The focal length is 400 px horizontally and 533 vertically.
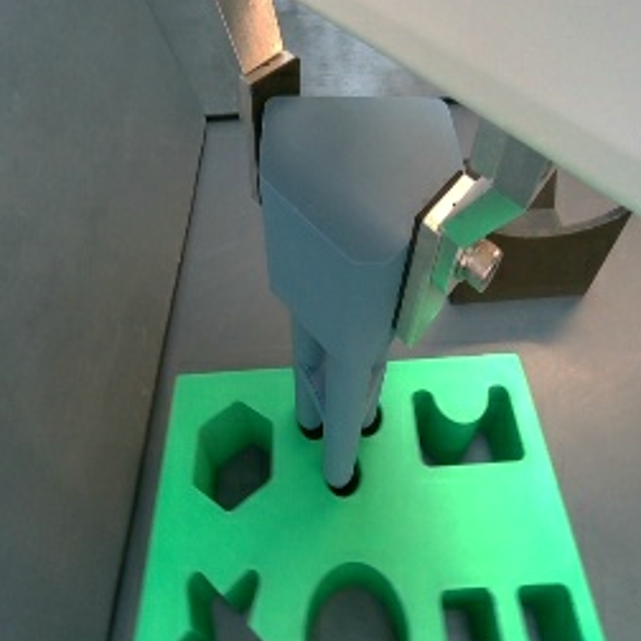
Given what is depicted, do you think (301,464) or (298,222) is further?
(301,464)

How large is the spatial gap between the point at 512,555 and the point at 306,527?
11.1cm

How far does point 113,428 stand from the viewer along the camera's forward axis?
28.2 centimetres

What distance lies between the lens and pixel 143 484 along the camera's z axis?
288 millimetres

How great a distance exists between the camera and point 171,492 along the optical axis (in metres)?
0.23

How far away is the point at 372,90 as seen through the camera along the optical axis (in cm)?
48.5

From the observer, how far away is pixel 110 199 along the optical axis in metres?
0.34

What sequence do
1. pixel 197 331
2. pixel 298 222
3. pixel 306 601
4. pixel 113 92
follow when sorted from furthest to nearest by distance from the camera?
1. pixel 113 92
2. pixel 197 331
3. pixel 306 601
4. pixel 298 222

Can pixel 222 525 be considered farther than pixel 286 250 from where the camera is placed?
Yes

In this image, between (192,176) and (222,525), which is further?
(192,176)

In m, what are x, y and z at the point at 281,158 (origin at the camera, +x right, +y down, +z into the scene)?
(-0.013, -0.041, 0.134)

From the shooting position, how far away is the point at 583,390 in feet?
1.02

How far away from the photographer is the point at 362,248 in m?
0.12

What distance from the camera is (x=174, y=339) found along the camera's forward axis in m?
0.35

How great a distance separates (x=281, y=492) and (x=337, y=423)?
71 mm

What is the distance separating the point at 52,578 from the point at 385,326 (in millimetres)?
228

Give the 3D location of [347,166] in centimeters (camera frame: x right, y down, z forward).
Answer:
(0.9, -3.8, 13.1)

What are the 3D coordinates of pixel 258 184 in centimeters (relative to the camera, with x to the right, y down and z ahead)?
(-2.5, -4.0, 15.8)

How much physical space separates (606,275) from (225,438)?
0.35 metres

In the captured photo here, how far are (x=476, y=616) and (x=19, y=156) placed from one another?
385 millimetres

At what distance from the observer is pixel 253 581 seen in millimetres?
221

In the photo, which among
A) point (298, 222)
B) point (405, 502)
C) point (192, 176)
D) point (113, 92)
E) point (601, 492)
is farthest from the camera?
point (192, 176)

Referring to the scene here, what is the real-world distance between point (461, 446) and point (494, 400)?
32 millimetres
